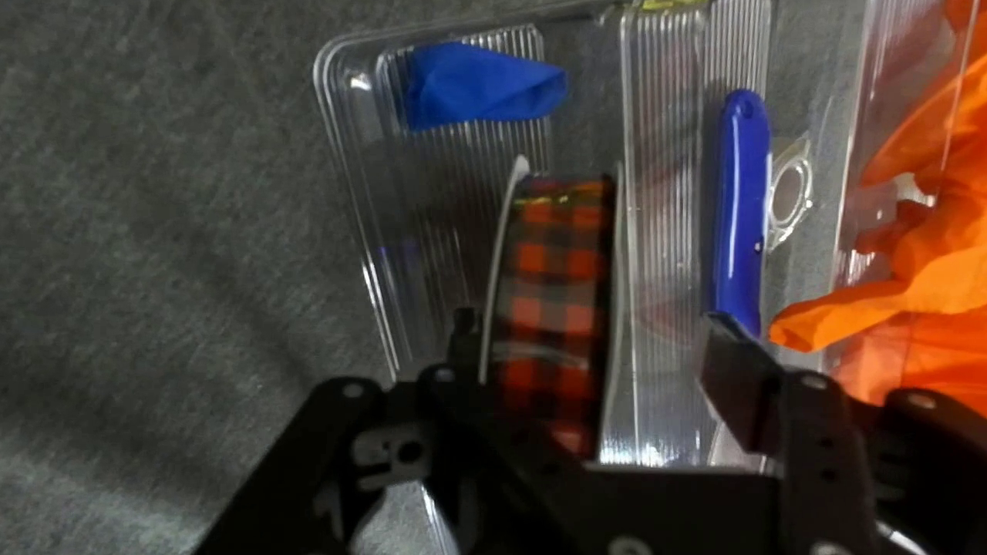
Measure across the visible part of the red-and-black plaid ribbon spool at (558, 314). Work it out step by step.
Real size: about 3.0 cm
Opposite edges: (487, 308), (609, 319)
Size in pixels = sqrt((609 - 487)^2 + (319 - 308)^2) = 122 px
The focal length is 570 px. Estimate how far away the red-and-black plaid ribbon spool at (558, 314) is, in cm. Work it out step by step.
Depth = focal length * real size / size in pixels = 570 * 3.0 / 122 = 14.0 cm
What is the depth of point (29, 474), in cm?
13.7
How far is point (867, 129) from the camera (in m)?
0.193
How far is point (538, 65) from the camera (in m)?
0.169
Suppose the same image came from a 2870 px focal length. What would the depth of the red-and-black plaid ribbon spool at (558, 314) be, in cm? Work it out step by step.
Depth = focal length * real size / size in pixels = 2870 * 3.0 / 122 = 70.6 cm
